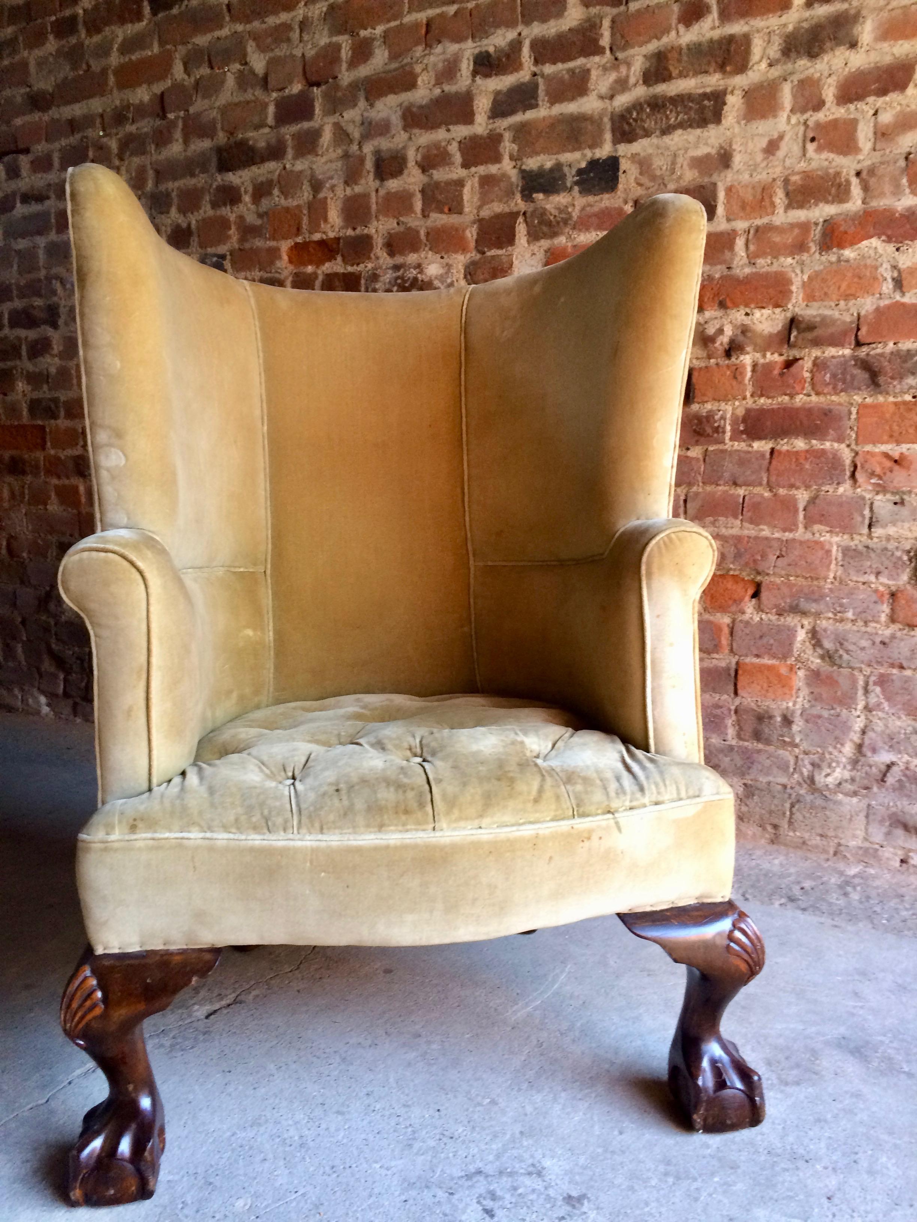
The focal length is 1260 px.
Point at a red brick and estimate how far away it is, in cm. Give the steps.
Pixel: (822, 599)
Edges: (760, 594), (885, 604)
Apparent size = sqrt((885 - 760)^2 + (604 - 594)^2) = 125 px
Physical size: about 19.7 cm
Distance = focal length * physical size / apparent size = 1260 * 19.7 / 125 = 198.6 cm
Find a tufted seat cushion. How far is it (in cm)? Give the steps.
Pixel: (401, 827)
Edges: (78, 857), (729, 803)
Apparent size = sqrt((729 - 78)^2 + (857 - 803)^2) = 653 px
Physical size: about 63.9 cm
Distance = focal length * physical size / apparent size = 1260 * 63.9 / 653 = 123.3 cm
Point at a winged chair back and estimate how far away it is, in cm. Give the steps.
Pixel: (371, 473)
Edges: (67, 561), (679, 410)
Apparent size = sqrt((679 - 67)^2 + (561 - 410)^2) = 630 px
Physical size: about 83.3 cm
Distance = focal length * physical size / apparent size = 1260 * 83.3 / 630 = 166.6 cm
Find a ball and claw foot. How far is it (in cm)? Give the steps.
Pixel: (125, 1066)
Edges: (108, 1203), (135, 953)
Apparent size = sqrt((135 - 108)^2 + (1203 - 953)^2) = 251 px
Physical size: about 25.2 cm
Distance = focal length * physical size / apparent size = 1260 * 25.2 / 251 = 126.5 cm
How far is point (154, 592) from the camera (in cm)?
129.3
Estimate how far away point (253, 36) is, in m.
2.404
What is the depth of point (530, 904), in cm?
123.9
